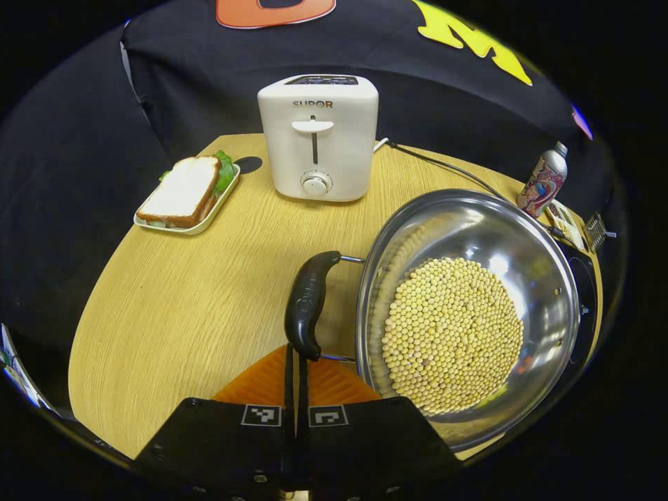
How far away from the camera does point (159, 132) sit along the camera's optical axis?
35.7 cm

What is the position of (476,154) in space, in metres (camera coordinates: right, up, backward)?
(0.390, 0.285, -0.447)

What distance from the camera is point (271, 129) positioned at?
7.02 inches

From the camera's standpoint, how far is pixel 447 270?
0.642ft

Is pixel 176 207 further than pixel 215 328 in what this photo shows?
Yes

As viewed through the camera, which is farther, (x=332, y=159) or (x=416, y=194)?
(x=416, y=194)

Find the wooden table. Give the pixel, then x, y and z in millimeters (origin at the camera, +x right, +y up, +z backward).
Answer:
(170, 306), at (-157, -62, -167)

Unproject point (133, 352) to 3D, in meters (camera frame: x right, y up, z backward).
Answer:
(-0.194, -0.117, -0.130)

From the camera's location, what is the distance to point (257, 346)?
0.515ft

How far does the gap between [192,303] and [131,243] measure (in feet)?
0.509

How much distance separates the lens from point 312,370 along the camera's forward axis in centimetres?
10.4

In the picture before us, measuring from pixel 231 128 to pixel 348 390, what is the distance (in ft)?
1.881

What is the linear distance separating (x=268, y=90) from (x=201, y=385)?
0.301m

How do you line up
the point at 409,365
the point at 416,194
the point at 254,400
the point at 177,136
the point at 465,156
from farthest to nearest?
the point at 465,156, the point at 177,136, the point at 416,194, the point at 409,365, the point at 254,400

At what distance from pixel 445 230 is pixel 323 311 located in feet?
0.464

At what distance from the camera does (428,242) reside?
19.4cm

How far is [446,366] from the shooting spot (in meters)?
0.145

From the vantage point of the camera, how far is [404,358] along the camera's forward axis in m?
0.151
